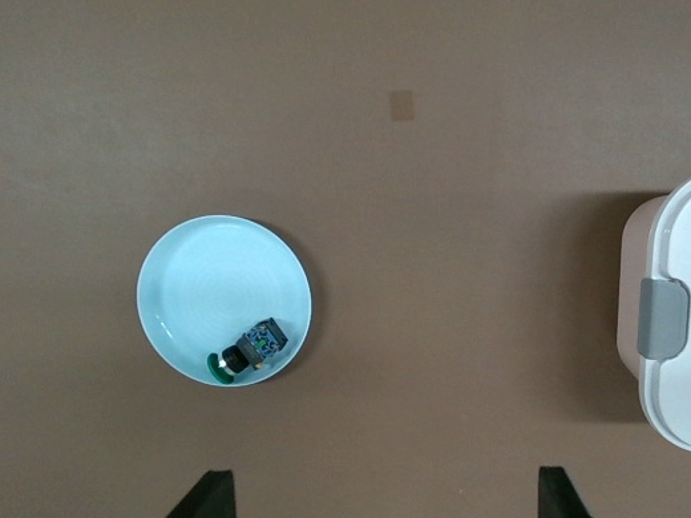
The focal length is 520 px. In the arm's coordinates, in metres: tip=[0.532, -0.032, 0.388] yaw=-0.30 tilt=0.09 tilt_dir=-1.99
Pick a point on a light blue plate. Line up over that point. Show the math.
Light blue plate: pixel (219, 274)
Where the gripper would land: (417, 277)
Error right in the image: about -0.213 m
Error up in the image: about 0.008 m
Image right, in the arm's axes = (cos(yaw), sin(yaw)) = (cos(-0.30), sin(-0.30)) = (0.955, -0.296)
Image up, in the arm's axes = (-sin(yaw), cos(yaw)) = (0.296, 0.955)
Move = error right * image right + error up * image up = -0.213 * (0.955, -0.296) + 0.008 * (0.296, 0.955) = (-0.201, 0.071) m
Goal = tip + move = (0.532, -0.032) + (-0.201, 0.071) = (0.331, 0.039) m
Distance to move = sqrt((-0.201)^2 + 0.071^2) = 0.213 m
Lined up before moving (within 0.02 m)? 0.213 >= 0.02, so no
